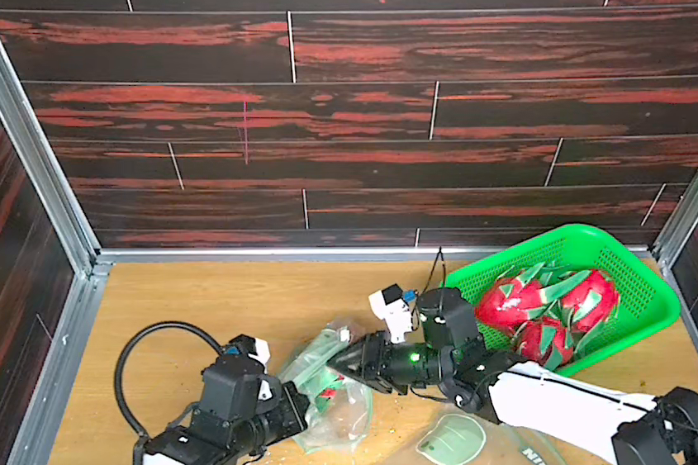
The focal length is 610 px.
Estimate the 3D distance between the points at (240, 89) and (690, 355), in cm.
92.8
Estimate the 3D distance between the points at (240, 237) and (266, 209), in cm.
8.3
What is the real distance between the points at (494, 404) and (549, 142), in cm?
57.9
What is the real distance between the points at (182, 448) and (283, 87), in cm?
59.9
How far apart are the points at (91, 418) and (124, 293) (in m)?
0.278
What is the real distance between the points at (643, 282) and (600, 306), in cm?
10.1
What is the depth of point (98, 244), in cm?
127.2
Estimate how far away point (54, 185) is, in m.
1.093
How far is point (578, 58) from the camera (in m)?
0.931
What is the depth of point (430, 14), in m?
0.877
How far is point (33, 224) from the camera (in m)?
1.089
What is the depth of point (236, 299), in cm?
116.2
